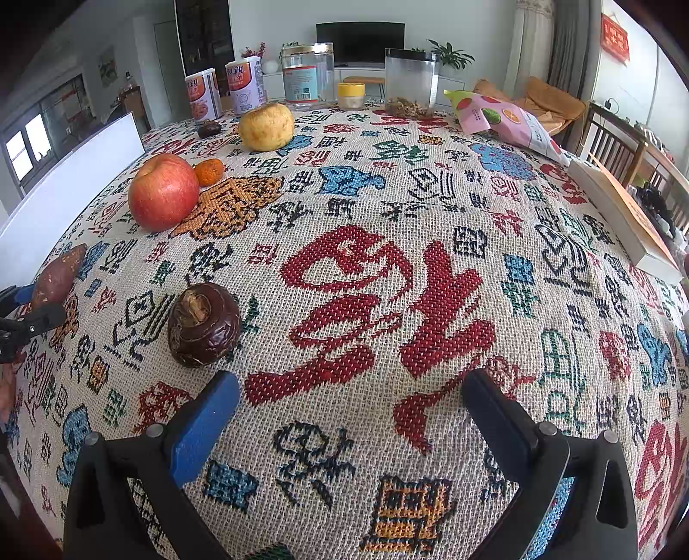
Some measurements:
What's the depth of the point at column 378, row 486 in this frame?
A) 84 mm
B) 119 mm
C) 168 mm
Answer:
A) 84 mm
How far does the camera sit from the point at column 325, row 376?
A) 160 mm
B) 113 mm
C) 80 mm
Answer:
B) 113 mm
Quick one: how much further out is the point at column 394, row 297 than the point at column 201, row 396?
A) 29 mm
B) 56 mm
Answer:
B) 56 mm
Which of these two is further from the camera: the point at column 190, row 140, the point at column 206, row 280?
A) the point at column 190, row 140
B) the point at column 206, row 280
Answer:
A) the point at column 190, row 140
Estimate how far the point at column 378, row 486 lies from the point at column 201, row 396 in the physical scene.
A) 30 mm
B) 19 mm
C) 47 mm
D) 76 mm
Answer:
D) 76 mm
